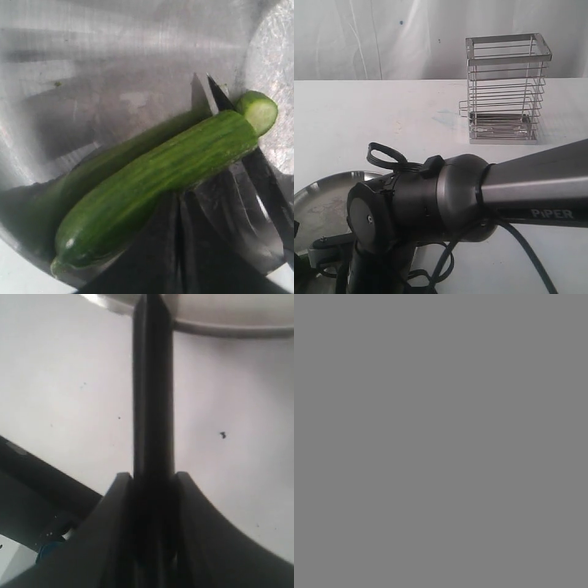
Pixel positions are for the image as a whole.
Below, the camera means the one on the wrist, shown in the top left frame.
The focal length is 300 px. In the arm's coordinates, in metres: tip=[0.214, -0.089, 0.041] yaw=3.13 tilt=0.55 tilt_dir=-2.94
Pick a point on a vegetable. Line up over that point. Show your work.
Vegetable: pixel (162, 181)
Where the gripper would land: (148, 189)
Error right in the image ≈ -0.008 m, ignoring height (the point only appears right of the landing spot because of the viewpoint)
Error up in the image ≈ 0.016 m
Image right, in the arm's axes = (cos(yaw), sin(yaw)) = (cos(3.13), sin(3.13)) = (-1.000, 0.012)
Image up, in the arm's axes = (-sin(yaw), cos(yaw)) = (-0.012, -1.000)
Move = error right * image right + error up * image up = -0.008 * (-1.000, 0.012) + 0.016 * (-0.012, -1.000) = (0.008, -0.016) m
Goal = tip + move = (0.214, -0.089) + (0.008, -0.016) = (0.222, -0.105) m
Distance to move = sqrt(0.008^2 + (-0.016)^2) = 0.018 m
Lined up before moving (within 0.02 m)? 0.018 < 0.02, so yes
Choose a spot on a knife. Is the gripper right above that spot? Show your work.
Knife: pixel (267, 183)
Where the gripper would land: (148, 189)
Error right in the image ≈ 0.056 m
Error up in the image ≈ -0.002 m
Image right, in the arm's axes = (cos(yaw), sin(yaw)) = (cos(3.13), sin(3.13)) = (-1.000, 0.012)
Image up, in the arm's axes = (-sin(yaw), cos(yaw)) = (-0.012, -1.000)
Move = error right * image right + error up * image up = 0.056 * (-1.000, 0.012) + (-0.002) * (-0.012, -1.000) = (-0.056, 0.003) m
Goal = tip + move = (0.214, -0.089) + (-0.056, 0.003) = (0.158, -0.086) m
Distance to move = sqrt((-0.056)^2 + 0.003^2) = 0.056 m
Lined up (within 0.02 m)? 0.056 >= 0.02, so no
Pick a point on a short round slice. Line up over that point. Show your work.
Short round slice: pixel (258, 110)
Where the gripper would land: (148, 189)
Error right in the image ≈ 0.052 m
Error up in the image ≈ 0.035 m
Image right, in the arm's axes = (cos(yaw), sin(yaw)) = (cos(3.13), sin(3.13)) = (-1.000, 0.012)
Image up, in the arm's axes = (-sin(yaw), cos(yaw)) = (-0.012, -1.000)
Move = error right * image right + error up * image up = 0.052 * (-1.000, 0.012) + 0.035 * (-0.012, -1.000) = (-0.052, -0.034) m
Goal = tip + move = (0.214, -0.089) + (-0.052, -0.034) = (0.162, -0.123) m
Distance to move = sqrt((-0.052)^2 + (-0.034)^2) = 0.062 m
Lined up before moving (within 0.02 m)? 0.062 >= 0.02, so no
